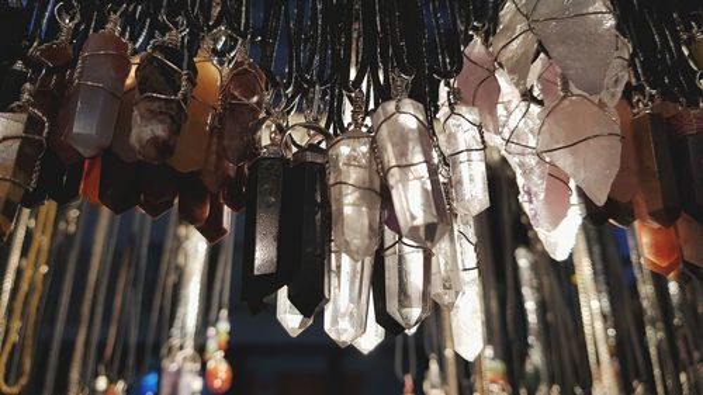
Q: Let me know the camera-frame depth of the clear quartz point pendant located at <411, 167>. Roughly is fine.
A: 11 inches
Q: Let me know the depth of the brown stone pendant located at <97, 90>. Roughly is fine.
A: 11 inches
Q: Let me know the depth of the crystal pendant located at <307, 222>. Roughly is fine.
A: 11 inches
